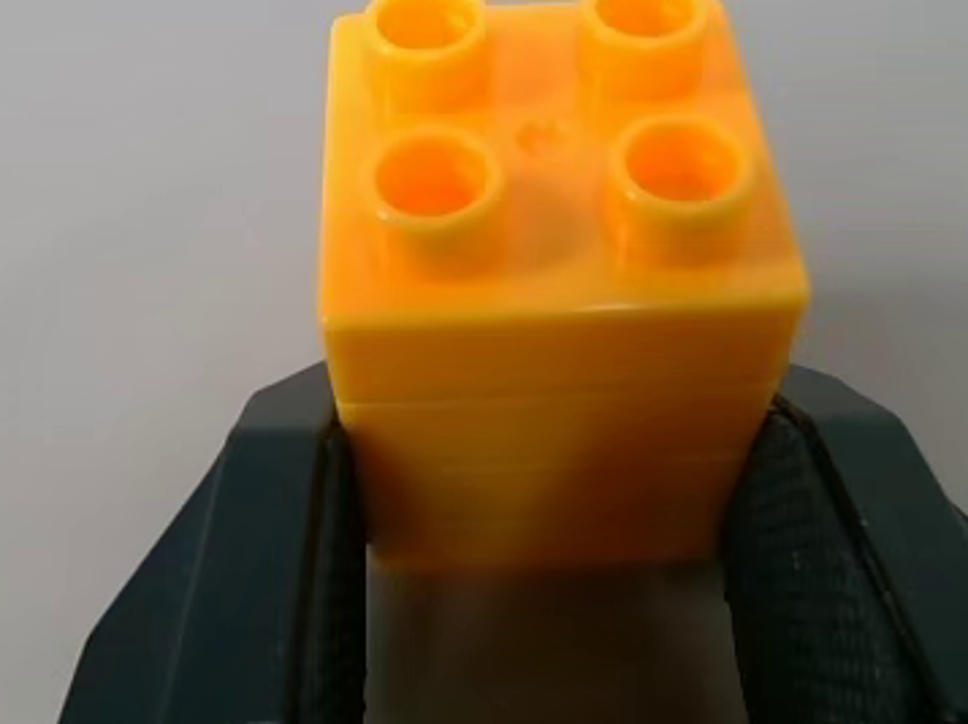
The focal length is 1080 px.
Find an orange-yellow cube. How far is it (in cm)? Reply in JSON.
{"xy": [565, 288], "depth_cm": 7.1}
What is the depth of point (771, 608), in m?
0.080
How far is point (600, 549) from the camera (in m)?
0.093
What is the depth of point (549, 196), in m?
0.076
